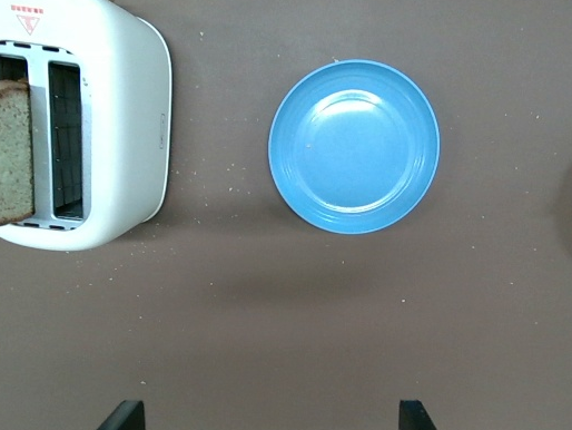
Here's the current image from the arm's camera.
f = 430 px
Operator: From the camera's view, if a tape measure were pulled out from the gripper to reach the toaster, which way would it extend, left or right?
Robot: left
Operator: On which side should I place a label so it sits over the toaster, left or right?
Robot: left
